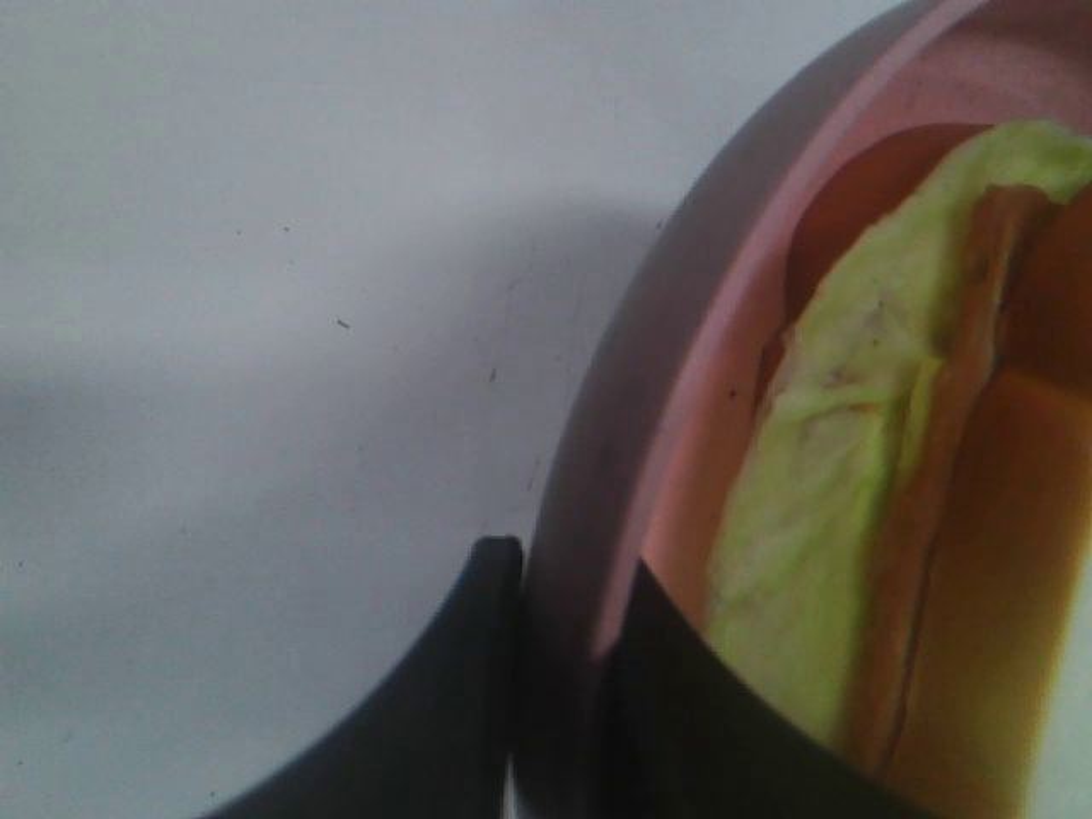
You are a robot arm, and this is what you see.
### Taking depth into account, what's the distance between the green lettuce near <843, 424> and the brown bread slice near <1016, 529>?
2.6 cm

